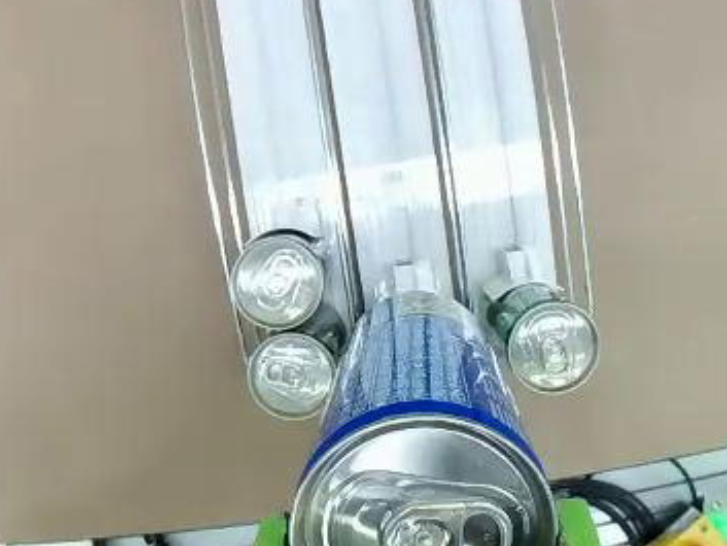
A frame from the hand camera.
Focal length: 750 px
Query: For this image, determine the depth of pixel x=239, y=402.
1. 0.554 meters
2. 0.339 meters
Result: 1. 0.554 meters
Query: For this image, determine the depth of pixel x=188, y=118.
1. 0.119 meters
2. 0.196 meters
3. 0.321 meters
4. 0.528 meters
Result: 4. 0.528 meters
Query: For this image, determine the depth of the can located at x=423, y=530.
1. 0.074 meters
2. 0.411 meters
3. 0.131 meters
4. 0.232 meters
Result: 3. 0.131 meters
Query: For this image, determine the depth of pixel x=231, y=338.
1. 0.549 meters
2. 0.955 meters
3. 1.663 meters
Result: 1. 0.549 meters
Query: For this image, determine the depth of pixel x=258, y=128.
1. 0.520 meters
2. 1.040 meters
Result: 1. 0.520 meters
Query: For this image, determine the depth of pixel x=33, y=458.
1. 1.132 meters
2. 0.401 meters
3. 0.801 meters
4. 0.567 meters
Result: 4. 0.567 meters
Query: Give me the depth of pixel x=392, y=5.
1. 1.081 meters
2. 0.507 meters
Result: 2. 0.507 meters
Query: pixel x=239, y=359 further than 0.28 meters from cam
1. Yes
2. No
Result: 1. Yes
